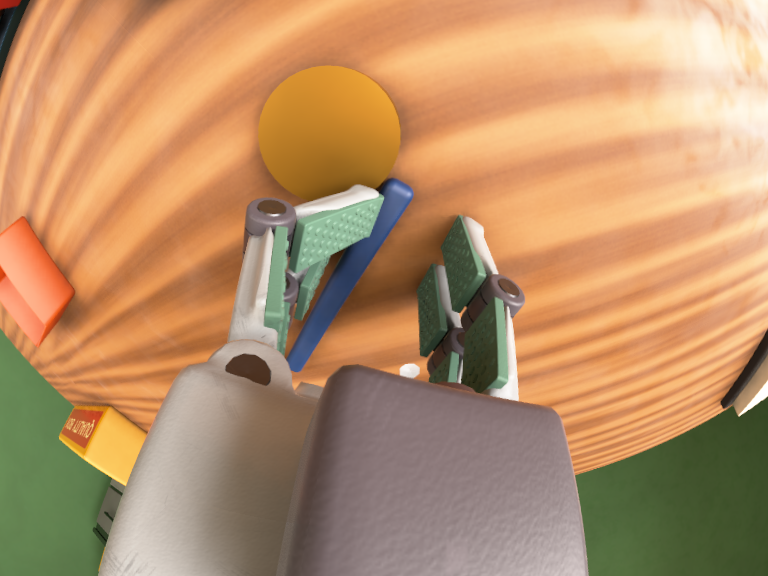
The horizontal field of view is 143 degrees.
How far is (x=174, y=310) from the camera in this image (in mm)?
201

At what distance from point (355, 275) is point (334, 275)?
11mm

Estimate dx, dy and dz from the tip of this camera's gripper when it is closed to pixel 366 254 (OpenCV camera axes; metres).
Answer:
(-0.009, -0.002, 0.009)

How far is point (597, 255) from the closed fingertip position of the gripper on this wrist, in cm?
11.8

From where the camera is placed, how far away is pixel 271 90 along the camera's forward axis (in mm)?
106

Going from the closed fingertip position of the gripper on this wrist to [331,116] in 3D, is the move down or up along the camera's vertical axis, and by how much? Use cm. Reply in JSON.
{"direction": "up", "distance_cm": 5.3}

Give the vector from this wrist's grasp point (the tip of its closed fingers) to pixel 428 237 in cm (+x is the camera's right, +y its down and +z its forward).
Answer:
(2.0, -1.1, 1.2)

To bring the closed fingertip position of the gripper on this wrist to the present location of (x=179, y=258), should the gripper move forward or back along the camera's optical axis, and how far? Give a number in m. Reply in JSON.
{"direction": "forward", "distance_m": 0.033}

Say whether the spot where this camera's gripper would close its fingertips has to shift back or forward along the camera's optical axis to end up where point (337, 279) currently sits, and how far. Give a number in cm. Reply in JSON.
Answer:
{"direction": "forward", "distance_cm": 2.1}

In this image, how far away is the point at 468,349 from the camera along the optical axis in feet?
0.316

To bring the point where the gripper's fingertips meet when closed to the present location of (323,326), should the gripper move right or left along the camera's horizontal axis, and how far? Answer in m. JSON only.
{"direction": "left", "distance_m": 0.037}

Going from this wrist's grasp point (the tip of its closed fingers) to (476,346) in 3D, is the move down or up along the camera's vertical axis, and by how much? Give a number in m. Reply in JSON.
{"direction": "down", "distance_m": 0.032}

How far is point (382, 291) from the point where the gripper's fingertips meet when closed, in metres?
0.039

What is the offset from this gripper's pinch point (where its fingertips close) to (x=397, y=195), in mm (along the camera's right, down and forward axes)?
(4, -25, -11)

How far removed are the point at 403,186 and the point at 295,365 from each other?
0.148 m

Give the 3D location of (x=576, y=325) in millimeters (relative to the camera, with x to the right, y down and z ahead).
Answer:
(128, 25, 176)

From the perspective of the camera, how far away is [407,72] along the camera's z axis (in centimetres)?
10.0

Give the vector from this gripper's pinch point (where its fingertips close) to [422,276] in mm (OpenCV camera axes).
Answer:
(19, 8, 27)

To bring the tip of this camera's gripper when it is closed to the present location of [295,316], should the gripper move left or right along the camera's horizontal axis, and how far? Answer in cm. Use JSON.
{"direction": "left", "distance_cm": 3.8}
